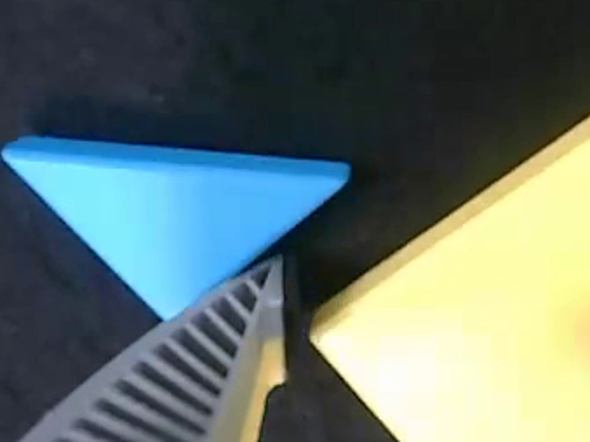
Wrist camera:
Which is the closer of the two, the light blue triangle at (169, 211) or the spot at pixel (37, 361)?
[1] the spot at pixel (37, 361) [2] the light blue triangle at (169, 211)
=> 2
What's the camera's distance to the large yellow triangle at (552, 308)?
[1] 4.2 inches [2] 2.7 inches
=> 1
In this picture, how far from the camera is the spot at pixel (491, 383)?
[1] 4.4 inches [2] 2.6 inches
=> 1
Tell me the distance between the camera and the spot at pixel (110, 411).
[1] 1.7 inches [2] 3.7 inches
=> 2
Give the depth of the spot at pixel (312, 225) relative to the camera.
[1] 8.9 inches [2] 4.3 inches
=> 2
In this picture, how far from the camera is the spot at pixel (578, 80)?
[1] 7.5 inches [2] 3.8 inches
=> 2
How far into the scene is the spot at pixel (72, 428), counting from the camera?
[1] 1.3 inches [2] 2.5 inches [3] 1.8 inches [4] 3.6 inches
=> 4
